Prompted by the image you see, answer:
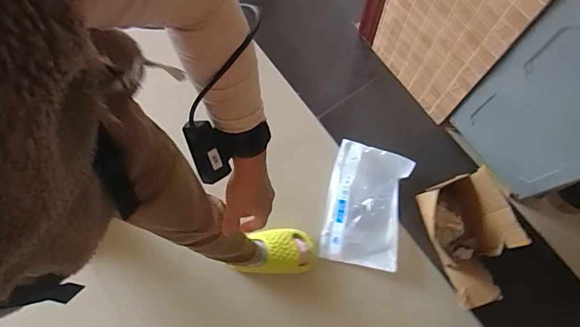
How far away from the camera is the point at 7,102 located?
0.175 metres

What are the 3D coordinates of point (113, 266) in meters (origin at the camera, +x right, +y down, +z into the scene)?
(-0.503, 0.293, 1.174)

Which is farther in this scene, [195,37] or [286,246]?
[286,246]

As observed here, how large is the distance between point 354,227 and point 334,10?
70.8 cm

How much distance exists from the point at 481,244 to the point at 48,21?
1100mm

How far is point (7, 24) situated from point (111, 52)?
323mm

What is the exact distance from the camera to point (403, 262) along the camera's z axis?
44.36 inches

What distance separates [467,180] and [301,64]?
1.970 ft

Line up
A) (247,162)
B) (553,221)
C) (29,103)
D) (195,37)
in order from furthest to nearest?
(553,221) > (247,162) > (195,37) > (29,103)

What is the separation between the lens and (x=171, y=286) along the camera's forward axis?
119.5 cm

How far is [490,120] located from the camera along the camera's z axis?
101.8 centimetres

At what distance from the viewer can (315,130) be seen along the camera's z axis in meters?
1.215

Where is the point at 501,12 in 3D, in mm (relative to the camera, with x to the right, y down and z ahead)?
(400, -285, 777)

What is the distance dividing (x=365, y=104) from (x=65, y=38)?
3.622 feet

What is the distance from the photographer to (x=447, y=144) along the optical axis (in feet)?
3.843

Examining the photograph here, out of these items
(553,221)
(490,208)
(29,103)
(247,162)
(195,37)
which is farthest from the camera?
(553,221)

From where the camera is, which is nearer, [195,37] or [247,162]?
[195,37]

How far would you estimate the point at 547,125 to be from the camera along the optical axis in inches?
34.18

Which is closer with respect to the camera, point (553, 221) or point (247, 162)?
point (247, 162)

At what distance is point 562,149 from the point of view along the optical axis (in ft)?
2.842

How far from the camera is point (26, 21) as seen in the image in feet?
0.534

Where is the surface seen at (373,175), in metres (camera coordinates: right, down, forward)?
(0.231, 0.032, 1.136)

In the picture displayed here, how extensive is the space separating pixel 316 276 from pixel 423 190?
0.419m
